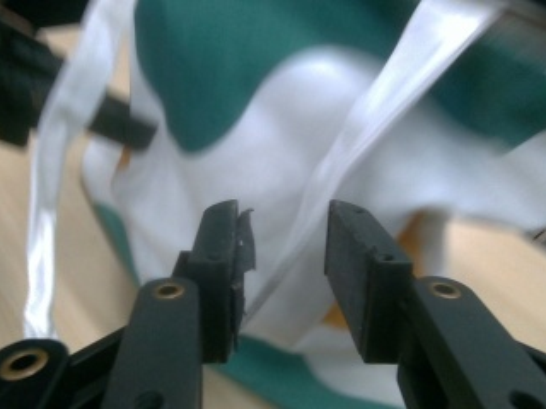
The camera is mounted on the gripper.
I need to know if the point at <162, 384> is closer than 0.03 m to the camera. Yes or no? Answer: no
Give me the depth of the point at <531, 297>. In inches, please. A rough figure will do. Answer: 17 in
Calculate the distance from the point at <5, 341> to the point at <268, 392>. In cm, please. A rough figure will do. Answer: 19 cm
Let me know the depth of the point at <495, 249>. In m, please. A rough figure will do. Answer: 0.46 m
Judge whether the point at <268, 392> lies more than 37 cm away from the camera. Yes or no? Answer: no
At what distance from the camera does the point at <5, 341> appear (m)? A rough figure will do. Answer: 0.25 m
